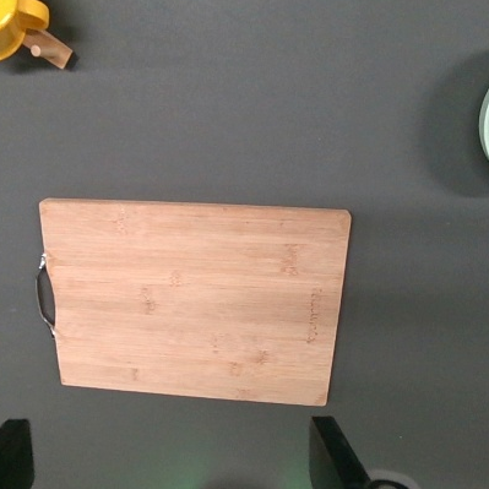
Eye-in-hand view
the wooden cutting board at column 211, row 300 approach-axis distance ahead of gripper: 0.371m
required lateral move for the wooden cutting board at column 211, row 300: right
